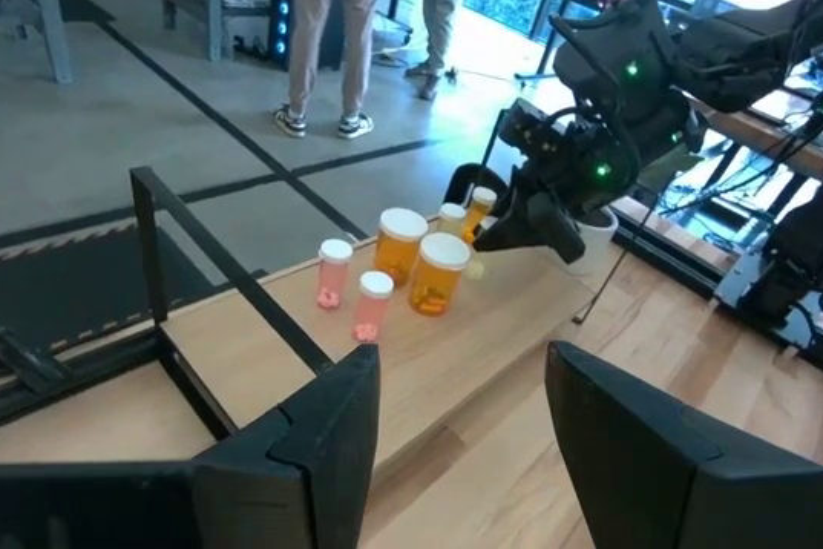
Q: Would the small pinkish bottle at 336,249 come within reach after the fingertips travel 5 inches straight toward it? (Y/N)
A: N
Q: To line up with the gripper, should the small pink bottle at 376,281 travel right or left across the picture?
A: right
